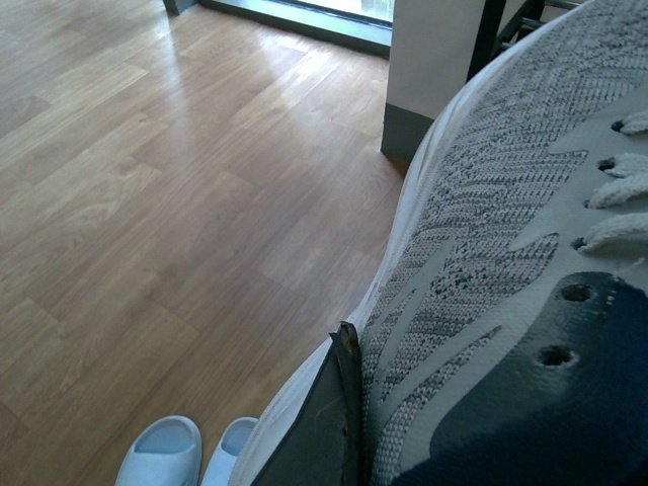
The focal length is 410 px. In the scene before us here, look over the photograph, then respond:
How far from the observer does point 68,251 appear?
0.752m

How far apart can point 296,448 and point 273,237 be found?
0.683m

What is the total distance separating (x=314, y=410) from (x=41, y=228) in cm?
91.6

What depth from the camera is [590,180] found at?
0.278 feet

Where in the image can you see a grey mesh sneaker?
[486, 224]

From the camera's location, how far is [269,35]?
3.915 feet

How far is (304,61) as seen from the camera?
43.34 inches

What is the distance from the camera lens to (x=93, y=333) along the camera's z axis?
0.643 m

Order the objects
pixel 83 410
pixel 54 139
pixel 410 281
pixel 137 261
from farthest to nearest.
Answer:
pixel 54 139 > pixel 137 261 > pixel 83 410 > pixel 410 281

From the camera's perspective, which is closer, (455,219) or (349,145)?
(455,219)

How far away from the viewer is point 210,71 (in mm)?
1097

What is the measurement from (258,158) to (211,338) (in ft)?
1.383

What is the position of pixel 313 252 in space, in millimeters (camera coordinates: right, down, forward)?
(-17, 7, 716)

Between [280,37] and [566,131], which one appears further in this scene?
[280,37]

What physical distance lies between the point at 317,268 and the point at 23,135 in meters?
0.844

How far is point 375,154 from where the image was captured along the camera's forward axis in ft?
2.845

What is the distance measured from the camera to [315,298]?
65.9 centimetres

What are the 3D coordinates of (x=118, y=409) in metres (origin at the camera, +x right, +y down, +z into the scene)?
(-0.291, 0.229, 0.571)
